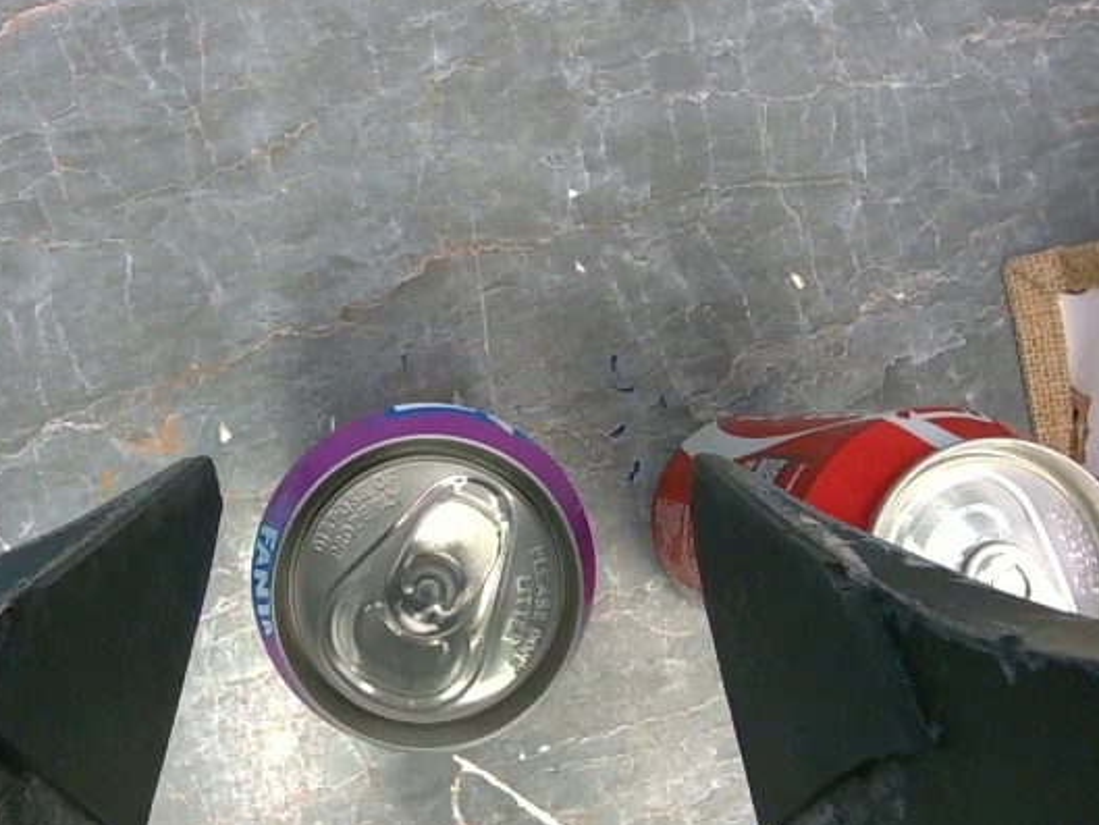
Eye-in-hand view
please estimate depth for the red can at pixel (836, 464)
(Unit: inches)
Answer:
6.3 inches, roughly.
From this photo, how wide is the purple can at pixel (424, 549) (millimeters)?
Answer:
Just about 58 millimeters.
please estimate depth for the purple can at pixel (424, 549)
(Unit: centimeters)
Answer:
It's about 13.9 centimeters away.
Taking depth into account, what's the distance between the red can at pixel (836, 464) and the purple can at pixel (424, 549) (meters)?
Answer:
Just about 0.084 meters.
